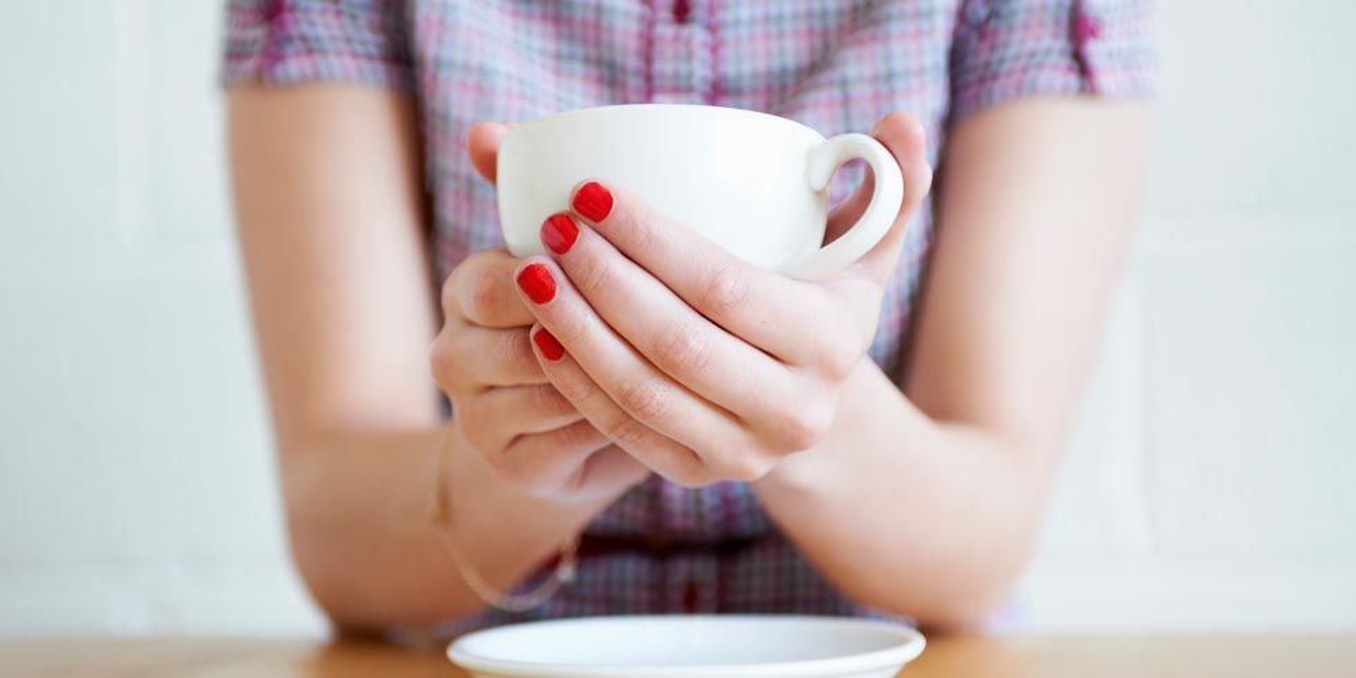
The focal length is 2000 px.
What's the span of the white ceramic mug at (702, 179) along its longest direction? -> ~120 mm.
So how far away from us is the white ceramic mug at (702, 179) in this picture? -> ~587 mm.
